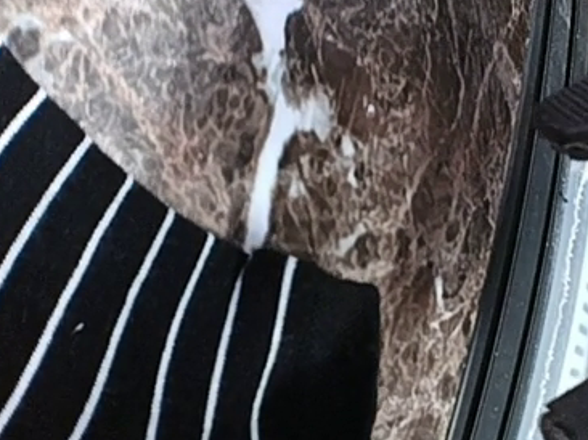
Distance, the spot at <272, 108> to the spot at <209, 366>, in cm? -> 5.4cm.
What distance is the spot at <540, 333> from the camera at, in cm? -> 21.2cm.
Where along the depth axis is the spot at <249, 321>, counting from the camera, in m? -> 0.106m.
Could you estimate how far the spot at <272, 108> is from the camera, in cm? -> 11.4cm.
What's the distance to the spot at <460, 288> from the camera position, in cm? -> 16.6cm.
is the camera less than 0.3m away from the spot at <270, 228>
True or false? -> True.
